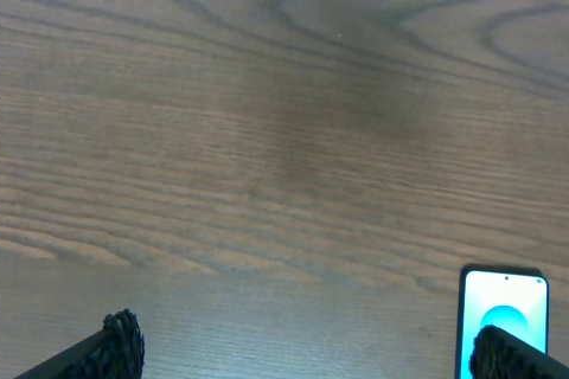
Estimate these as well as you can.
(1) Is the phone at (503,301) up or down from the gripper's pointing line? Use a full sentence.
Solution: In the tool frame, the vertical direction toward the phone at (503,301) is down.
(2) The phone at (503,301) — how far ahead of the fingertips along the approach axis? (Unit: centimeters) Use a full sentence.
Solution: Along the tool axis, the phone at (503,301) sits beyond the tool tip by 18.9cm.
